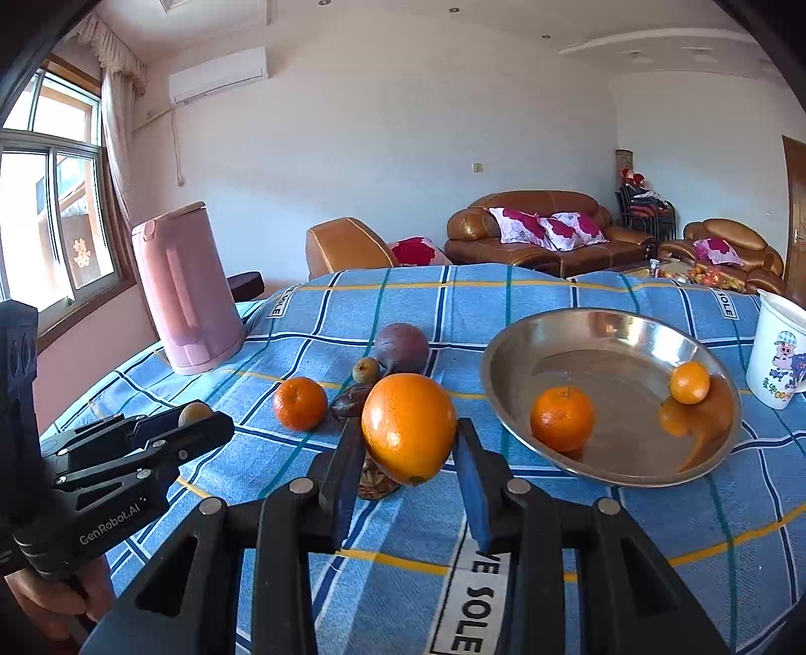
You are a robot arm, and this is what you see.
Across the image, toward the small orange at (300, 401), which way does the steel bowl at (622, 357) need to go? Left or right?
Left.
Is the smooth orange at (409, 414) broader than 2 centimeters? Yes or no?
Yes.
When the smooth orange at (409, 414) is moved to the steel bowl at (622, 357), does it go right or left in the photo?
Right.
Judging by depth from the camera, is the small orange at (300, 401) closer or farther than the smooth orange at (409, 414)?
Farther.
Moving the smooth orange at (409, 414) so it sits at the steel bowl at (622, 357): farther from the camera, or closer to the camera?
Farther.
